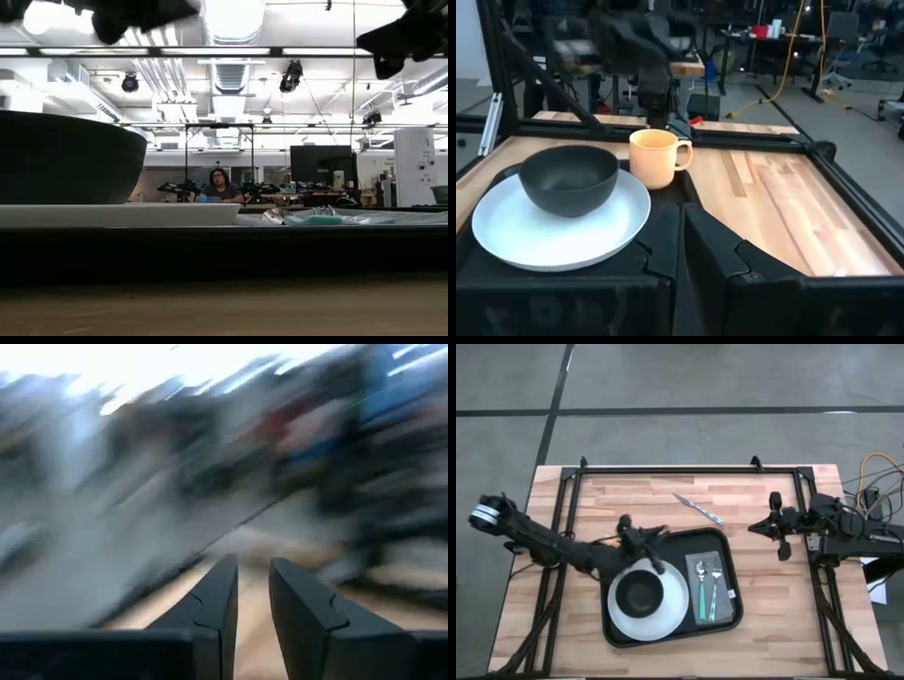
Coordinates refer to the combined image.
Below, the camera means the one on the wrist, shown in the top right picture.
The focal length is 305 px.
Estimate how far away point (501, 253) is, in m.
0.39
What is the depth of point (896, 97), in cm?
411.0
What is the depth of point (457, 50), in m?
3.66
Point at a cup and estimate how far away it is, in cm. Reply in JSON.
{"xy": [655, 159], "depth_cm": 52.2}
